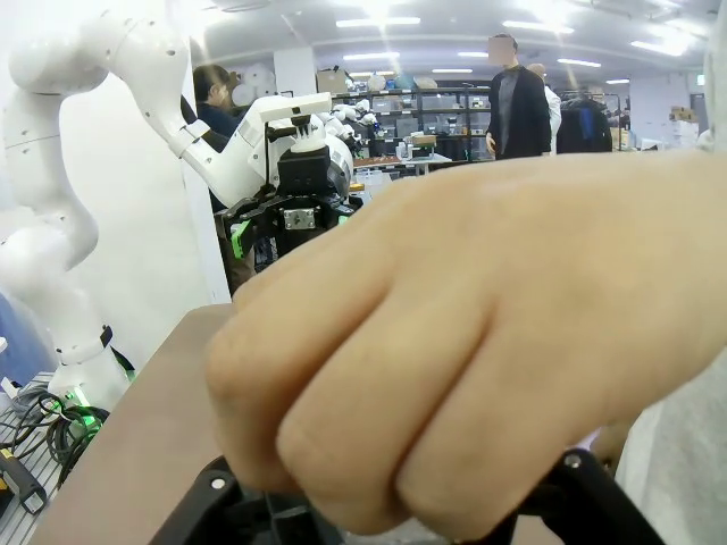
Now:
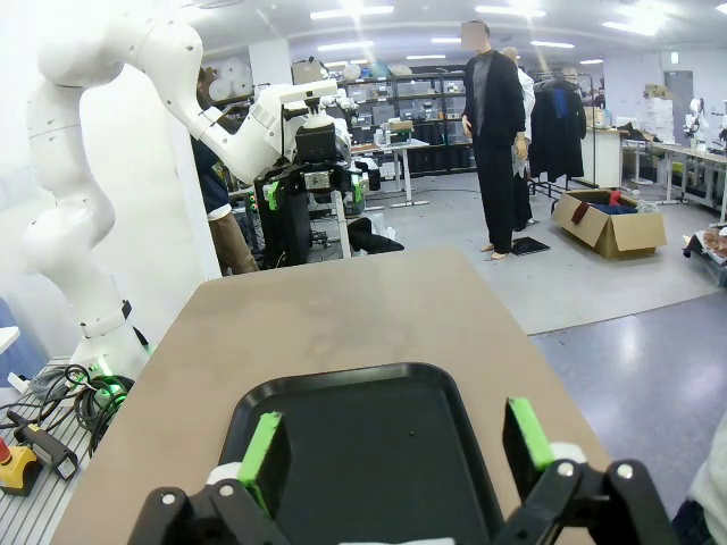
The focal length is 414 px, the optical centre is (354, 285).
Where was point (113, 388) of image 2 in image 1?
[86, 421]
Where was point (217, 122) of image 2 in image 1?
[202, 137]
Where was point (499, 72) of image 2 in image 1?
[525, 89]
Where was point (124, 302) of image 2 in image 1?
[104, 328]
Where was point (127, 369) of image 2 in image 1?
[105, 399]
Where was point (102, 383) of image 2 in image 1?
[76, 414]
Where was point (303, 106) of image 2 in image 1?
[291, 125]
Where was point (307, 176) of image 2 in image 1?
[287, 214]
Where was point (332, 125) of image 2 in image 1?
[325, 149]
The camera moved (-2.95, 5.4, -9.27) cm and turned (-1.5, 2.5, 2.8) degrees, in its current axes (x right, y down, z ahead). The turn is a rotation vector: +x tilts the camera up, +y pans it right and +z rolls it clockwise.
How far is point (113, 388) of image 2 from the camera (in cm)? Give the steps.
Same point in image 1: (86, 421)
Lens distortion: too large to triangulate
Estimated depth ≈ 69.3 cm
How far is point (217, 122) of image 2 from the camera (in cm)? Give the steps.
Same point in image 1: (202, 137)
Lens distortion: too large to triangulate
Estimated depth ≈ 63.7 cm
